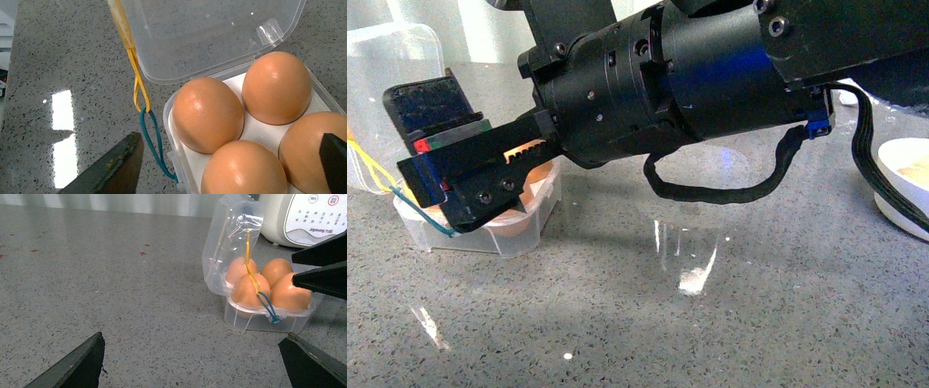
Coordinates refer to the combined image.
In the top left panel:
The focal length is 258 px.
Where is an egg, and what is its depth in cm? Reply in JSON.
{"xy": [244, 186], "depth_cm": 10.9}
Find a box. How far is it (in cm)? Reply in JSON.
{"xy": [260, 130], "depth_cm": 15.2}
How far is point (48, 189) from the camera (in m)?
0.174
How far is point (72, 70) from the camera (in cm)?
23.8
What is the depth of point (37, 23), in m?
0.286
